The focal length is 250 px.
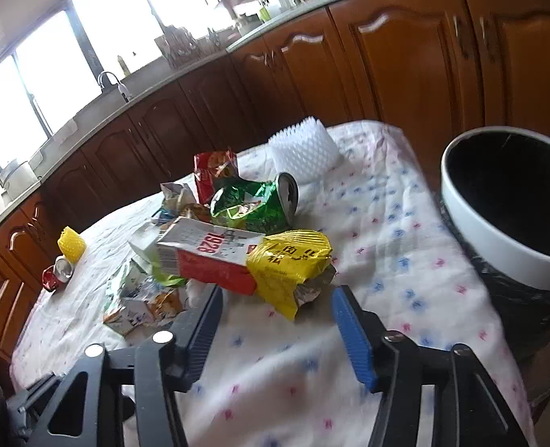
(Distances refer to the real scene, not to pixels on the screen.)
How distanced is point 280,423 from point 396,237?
0.496 ft

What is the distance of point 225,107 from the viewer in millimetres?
1382

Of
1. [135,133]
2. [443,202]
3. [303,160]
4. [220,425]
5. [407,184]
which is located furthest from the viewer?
[135,133]

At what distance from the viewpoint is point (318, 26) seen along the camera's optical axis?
64.4 centimetres

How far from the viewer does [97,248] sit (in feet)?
1.394

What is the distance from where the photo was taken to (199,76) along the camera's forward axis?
1.226 meters

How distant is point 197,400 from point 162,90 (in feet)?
4.855

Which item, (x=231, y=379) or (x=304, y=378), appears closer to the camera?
(x=304, y=378)

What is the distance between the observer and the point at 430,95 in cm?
51.4

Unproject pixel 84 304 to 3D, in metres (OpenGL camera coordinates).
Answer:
(-0.306, -0.129, -0.292)

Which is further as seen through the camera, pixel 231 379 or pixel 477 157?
pixel 477 157

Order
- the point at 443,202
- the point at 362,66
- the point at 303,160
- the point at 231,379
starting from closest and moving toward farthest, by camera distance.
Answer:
1. the point at 231,379
2. the point at 443,202
3. the point at 303,160
4. the point at 362,66

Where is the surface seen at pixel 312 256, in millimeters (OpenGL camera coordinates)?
(22, -19, -142)

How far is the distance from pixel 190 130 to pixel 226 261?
1.393 meters

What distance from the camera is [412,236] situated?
0.165 metres

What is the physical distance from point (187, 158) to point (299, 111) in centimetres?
73.3

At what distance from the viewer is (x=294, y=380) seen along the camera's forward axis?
121 millimetres

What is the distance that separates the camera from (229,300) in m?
0.201

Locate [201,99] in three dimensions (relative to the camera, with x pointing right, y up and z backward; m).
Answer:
(-0.437, 0.741, -1.296)

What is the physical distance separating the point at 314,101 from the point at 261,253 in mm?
998

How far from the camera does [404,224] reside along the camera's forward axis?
0.176 meters

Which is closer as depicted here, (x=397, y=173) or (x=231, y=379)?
(x=231, y=379)

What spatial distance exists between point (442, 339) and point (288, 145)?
0.778ft
